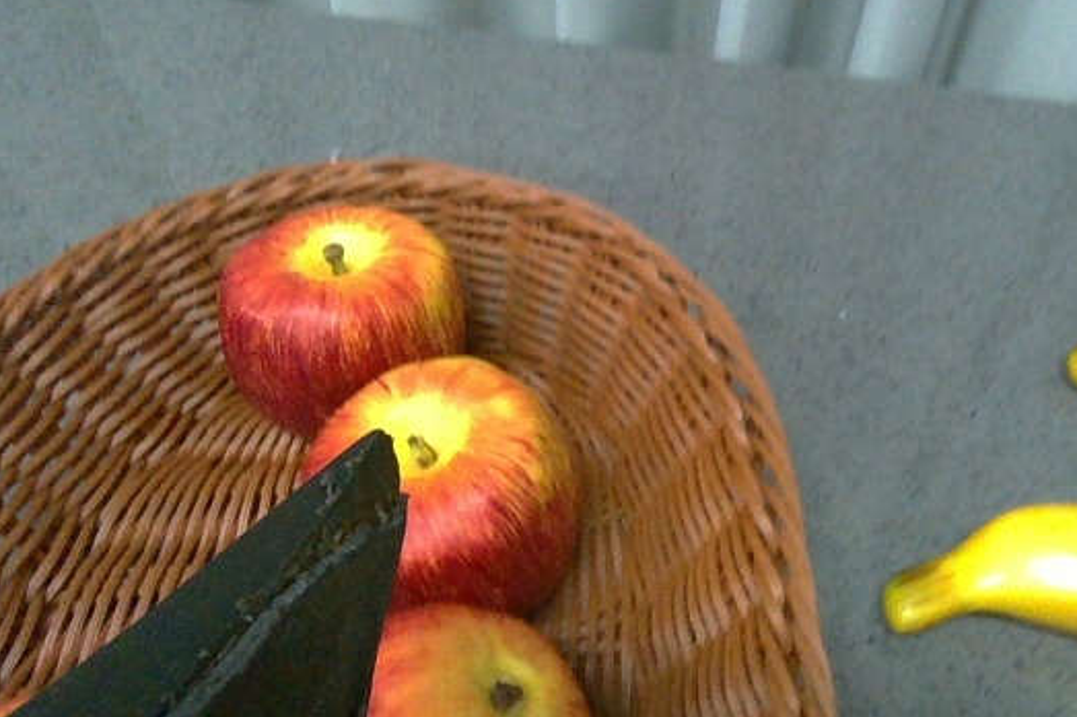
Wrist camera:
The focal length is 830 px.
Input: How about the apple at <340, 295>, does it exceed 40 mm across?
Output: yes
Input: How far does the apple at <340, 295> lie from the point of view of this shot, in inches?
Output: Close to 9.1 in.
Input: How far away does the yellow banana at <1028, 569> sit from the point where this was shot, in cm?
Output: The camera is 24.5 cm from the yellow banana at <1028, 569>.
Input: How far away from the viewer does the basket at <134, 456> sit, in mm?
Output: About 261 mm.
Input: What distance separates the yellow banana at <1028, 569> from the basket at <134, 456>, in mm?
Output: I get 281 mm.
